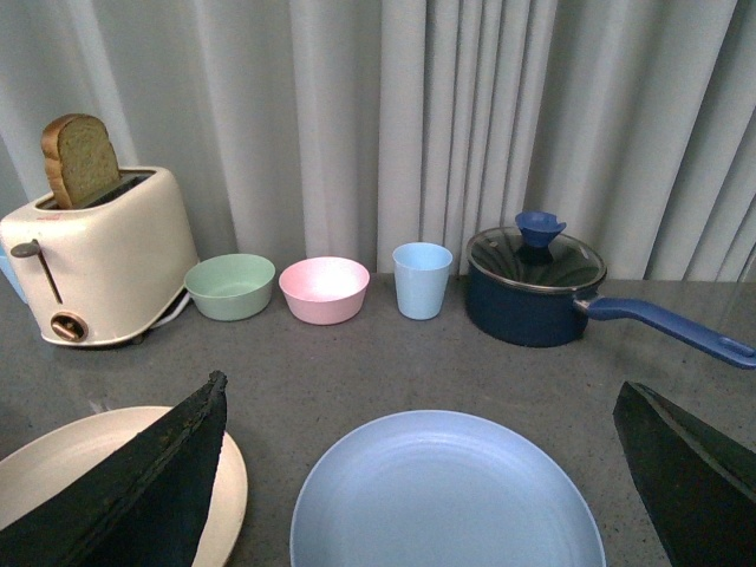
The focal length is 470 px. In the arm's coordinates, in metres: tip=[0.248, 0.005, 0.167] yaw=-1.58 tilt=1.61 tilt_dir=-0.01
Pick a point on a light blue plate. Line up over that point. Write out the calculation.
Light blue plate: pixel (421, 489)
Where the gripper would land: below the picture
Gap right in the picture ≈ 0.018 m
Gap up in the picture ≈ 0.188 m
Picture right, in the arm's axes = (cos(yaw), sin(yaw)) = (cos(-1.58), sin(-1.58)) = (-0.009, -1.000)
Picture up, in the arm's axes = (-sin(yaw), cos(yaw)) = (1.000, -0.009)
Move = gap right * picture right + gap up * picture up = 0.018 * (-0.009, -1.000) + 0.188 * (1.000, -0.009) = (0.188, -0.020) m
New position = tip + move = (0.248, 0.005) + (0.188, -0.020) = (0.436, -0.015) m
Length of the move = sqrt(0.188^2 + (-0.020)^2) = 0.189 m
Lined up before the move (within 0.02 m)? 0.189 >= 0.02, so no
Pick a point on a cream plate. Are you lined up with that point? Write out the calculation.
Cream plate: pixel (43, 467)
Where the gripper would land: below the picture
Gap right in the picture ≈ -0.295 m
Gap up in the picture ≈ 0.193 m
Picture right, in the arm's axes = (cos(yaw), sin(yaw)) = (cos(-1.58), sin(-1.58)) = (-0.009, -1.000)
Picture up, in the arm's axes = (-sin(yaw), cos(yaw)) = (1.000, -0.009)
Move = gap right * picture right + gap up * picture up = -0.295 * (-0.009, -1.000) + 0.193 * (1.000, -0.009) = (0.196, 0.293) m
New position = tip + move = (0.248, 0.005) + (0.196, 0.293) = (0.444, 0.298) m
Length of the move = sqrt(0.196^2 + 0.293^2) = 0.353 m
Lined up (within 0.02 m)? 0.353 >= 0.02, so no
